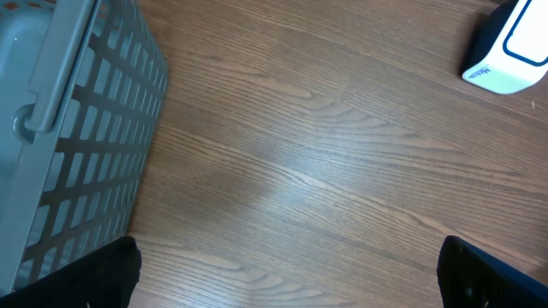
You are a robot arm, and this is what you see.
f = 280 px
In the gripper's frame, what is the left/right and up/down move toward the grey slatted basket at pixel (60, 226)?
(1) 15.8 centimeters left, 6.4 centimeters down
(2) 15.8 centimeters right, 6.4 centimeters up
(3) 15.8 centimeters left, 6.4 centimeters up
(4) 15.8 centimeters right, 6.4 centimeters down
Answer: (1)
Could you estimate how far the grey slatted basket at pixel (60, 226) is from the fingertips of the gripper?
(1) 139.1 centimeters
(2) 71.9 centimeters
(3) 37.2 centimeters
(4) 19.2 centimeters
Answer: (4)
